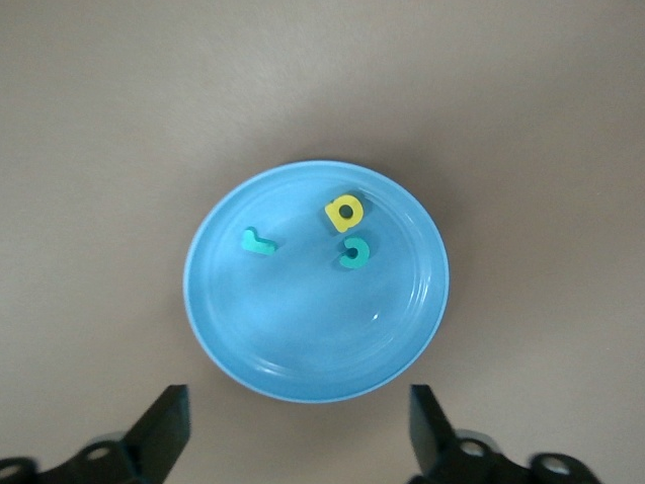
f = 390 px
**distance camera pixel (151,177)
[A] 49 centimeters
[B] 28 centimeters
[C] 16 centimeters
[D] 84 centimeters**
B

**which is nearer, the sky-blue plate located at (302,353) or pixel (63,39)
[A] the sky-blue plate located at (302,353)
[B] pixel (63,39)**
B

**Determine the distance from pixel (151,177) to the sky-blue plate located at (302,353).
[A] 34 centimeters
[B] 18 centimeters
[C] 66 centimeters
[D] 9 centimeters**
B

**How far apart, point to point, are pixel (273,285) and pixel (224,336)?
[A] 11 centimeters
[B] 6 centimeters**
B

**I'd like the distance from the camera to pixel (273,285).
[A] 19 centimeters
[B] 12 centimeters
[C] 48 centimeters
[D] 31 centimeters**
D

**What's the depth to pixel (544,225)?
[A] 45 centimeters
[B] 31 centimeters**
B

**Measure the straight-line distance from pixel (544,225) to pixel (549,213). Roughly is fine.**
1 centimeter

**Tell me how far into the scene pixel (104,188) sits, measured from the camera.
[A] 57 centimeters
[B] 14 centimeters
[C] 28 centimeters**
C

